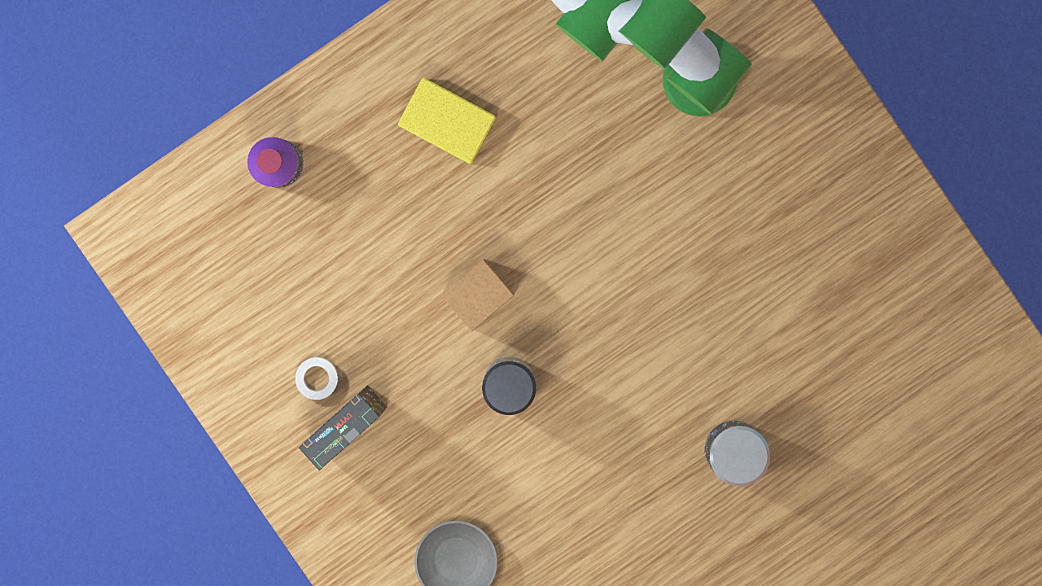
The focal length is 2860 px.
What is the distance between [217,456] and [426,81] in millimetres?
1032

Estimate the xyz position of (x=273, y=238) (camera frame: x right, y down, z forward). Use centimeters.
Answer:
(-31.2, -6.8, 359.2)

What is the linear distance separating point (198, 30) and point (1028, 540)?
5.056ft

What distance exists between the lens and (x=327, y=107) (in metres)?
3.59

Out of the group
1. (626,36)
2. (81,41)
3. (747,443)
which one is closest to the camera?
(626,36)

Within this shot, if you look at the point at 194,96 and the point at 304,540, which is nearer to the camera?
the point at 304,540

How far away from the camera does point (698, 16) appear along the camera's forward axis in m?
3.26

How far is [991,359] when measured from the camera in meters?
3.59

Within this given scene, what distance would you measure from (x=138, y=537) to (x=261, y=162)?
1.11 meters

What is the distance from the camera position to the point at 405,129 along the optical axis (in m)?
3.56

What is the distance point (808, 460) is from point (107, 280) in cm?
91.2

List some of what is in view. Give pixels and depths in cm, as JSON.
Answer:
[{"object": "sponge", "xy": [447, 120], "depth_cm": 355.4}, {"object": "can", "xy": [737, 453], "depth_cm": 348.7}]

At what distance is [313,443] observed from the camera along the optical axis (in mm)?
3415

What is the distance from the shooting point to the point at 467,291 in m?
3.52

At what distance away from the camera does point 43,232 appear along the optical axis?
4371 millimetres

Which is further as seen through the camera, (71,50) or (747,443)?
(71,50)

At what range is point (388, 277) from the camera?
3.59 metres

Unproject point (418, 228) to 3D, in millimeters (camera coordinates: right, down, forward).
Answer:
(-130, -81, 3591)
